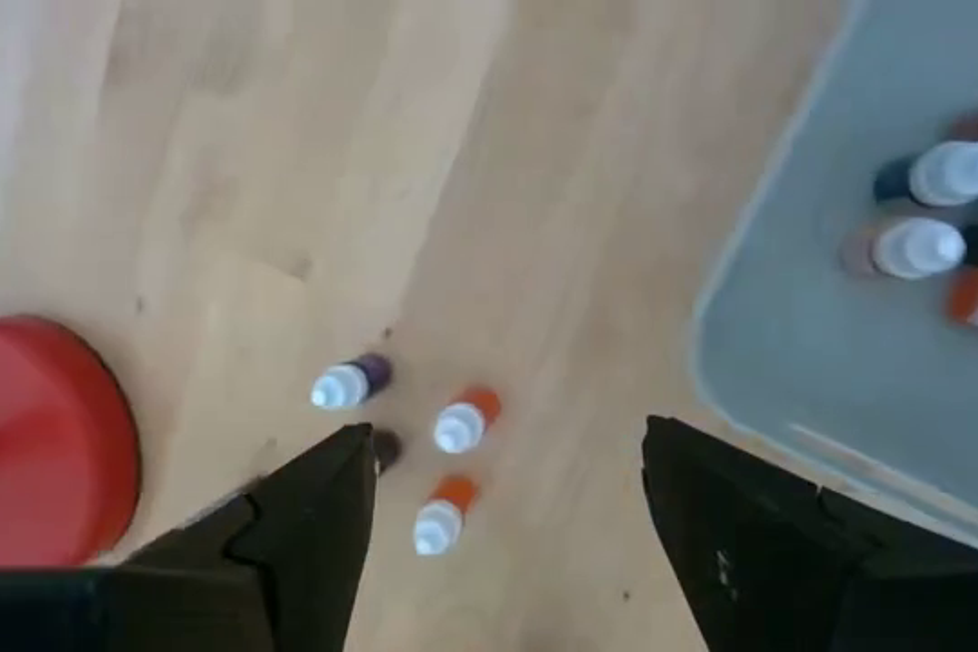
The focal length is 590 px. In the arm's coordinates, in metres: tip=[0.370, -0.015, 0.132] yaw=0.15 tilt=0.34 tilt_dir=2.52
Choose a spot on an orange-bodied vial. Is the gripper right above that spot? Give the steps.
Orange-bodied vial: at (468, 417)
Going straight down, the gripper lands at: (559, 341)
Gap right in the picture ~ -0.032 m
Gap up in the picture ~ -0.027 m
Picture right, in the arm's axes = (cos(yaw), sin(yaw)) = (cos(0.15), sin(0.15)) = (0.989, 0.149)
Picture up, in the arm's axes = (-sin(yaw), cos(yaw)) = (-0.149, 0.989)
Move = gap right * picture right + gap up * picture up = -0.032 * (0.989, 0.149) + (-0.027) * (-0.149, 0.989) = (-0.028, -0.031) m
New position = tip + move = (0.370, -0.015) + (-0.028, -0.031) = (0.342, -0.046) m
Distance to move = sqrt((-0.028)**2 + (-0.031)**2) = 0.042 m
Lined up (within 0.02 m)? 0.042 >= 0.02, so no
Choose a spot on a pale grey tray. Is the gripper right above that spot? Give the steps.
Pale grey tray: at (877, 390)
Going straight down, the gripper lands at: (559, 341)
Gap right in the picture ~ 0.115 m
Gap up in the picture ~ -0.014 m
Picture right, in the arm's axes = (cos(yaw), sin(yaw)) = (cos(0.15), sin(0.15)) = (0.989, 0.149)
Picture up, in the arm's axes = (-sin(yaw), cos(yaw)) = (-0.149, 0.989)
Move = gap right * picture right + gap up * picture up = 0.115 * (0.989, 0.149) + (-0.014) * (-0.149, 0.989) = (0.116, 0.003) m
New position = tip + move = (0.370, -0.015) + (0.116, 0.003) = (0.486, -0.012) m
Distance to move = sqrt(0.116**2 + 0.003**2) = 0.116 m
Lined up (within 0.02 m)? 0.116 >= 0.02, so no
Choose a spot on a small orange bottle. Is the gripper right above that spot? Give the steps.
Small orange bottle: at (439, 522)
Going straight down, the gripper lands at: (559, 341)
Gap right in the picture ~ -0.043 m
Gap up in the picture ~ -0.068 m
Picture right, in the arm's axes = (cos(yaw), sin(yaw)) = (cos(0.15), sin(0.15)) = (0.989, 0.149)
Picture up, in the arm's axes = (-sin(yaw), cos(yaw)) = (-0.149, 0.989)
Move = gap right * picture right + gap up * picture up = -0.043 * (0.989, 0.149) + (-0.068) * (-0.149, 0.989) = (-0.032, -0.074) m
New position = tip + move = (0.370, -0.015) + (-0.032, -0.074) = (0.338, -0.089) m
Distance to move = sqrt((-0.032)**2 + (-0.074)**2) = 0.081 m
Lined up (within 0.02 m)? 0.081 >= 0.02, so no
